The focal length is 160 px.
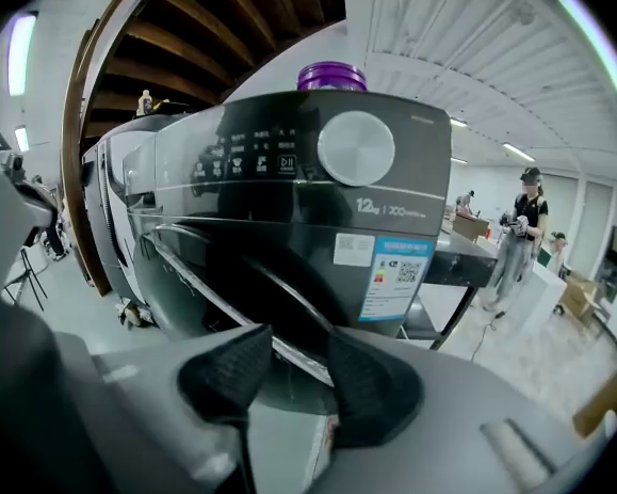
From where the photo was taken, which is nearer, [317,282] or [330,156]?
[330,156]

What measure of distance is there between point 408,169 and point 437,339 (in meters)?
1.059

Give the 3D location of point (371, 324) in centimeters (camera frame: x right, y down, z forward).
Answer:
(7.8, 9.6, 18.2)

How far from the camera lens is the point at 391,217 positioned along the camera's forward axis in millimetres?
135

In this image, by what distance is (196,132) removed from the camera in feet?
0.446

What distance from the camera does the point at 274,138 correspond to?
129 mm

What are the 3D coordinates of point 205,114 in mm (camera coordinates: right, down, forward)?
(-113, -147, 127)

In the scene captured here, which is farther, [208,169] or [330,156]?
[208,169]

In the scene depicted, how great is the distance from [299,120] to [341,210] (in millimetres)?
90

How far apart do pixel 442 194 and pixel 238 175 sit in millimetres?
198

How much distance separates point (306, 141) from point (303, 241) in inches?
3.65

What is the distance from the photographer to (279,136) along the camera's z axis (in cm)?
12.8

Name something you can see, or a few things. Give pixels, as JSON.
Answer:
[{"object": "purple bottle", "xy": [331, 78]}]

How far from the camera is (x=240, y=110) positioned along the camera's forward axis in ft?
0.402

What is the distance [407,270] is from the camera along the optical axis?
15.1cm

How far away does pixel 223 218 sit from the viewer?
0.165m

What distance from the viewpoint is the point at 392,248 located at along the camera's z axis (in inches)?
5.72

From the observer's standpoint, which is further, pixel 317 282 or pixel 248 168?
pixel 317 282
